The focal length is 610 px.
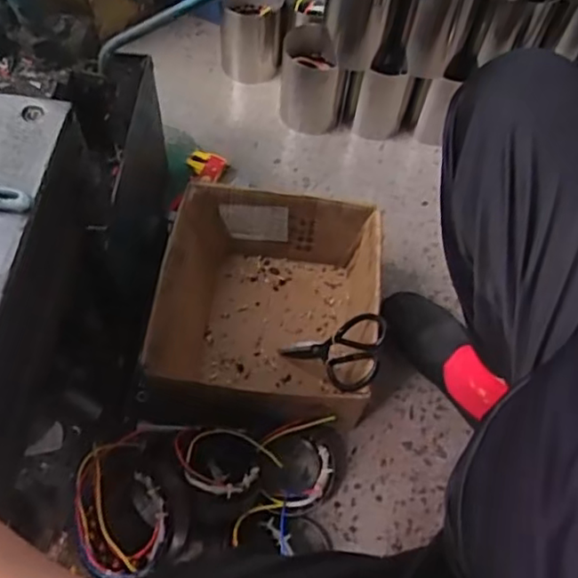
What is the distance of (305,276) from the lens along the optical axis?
3.246 feet

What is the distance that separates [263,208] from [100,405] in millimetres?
360

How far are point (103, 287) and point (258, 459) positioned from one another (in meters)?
0.288

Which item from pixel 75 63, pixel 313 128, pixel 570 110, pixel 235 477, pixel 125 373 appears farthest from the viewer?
pixel 313 128

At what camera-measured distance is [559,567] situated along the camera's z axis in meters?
0.330

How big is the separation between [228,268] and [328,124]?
38.2 centimetres

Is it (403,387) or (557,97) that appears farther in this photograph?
(403,387)

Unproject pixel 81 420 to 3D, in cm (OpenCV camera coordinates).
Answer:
(-27.2, 17.0, 81.4)

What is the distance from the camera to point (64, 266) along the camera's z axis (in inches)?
24.98

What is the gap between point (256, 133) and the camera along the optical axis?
1160mm

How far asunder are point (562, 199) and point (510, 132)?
0.073 meters

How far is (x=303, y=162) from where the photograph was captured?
1133 mm

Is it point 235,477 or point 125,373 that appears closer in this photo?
point 235,477

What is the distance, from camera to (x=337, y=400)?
74.6 centimetres

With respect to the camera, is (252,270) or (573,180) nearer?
(573,180)

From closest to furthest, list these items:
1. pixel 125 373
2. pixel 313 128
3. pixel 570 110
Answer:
pixel 570 110
pixel 125 373
pixel 313 128

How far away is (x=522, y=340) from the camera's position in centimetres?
54.4

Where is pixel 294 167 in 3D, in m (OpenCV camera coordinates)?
(0.011, -0.228, 1.125)

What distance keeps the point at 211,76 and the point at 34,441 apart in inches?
31.12

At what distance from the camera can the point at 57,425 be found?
0.760 meters

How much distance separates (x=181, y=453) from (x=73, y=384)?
188 millimetres

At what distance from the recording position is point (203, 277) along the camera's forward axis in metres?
0.898

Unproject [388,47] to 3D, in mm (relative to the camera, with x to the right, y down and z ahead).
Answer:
(185, -451, 1103)
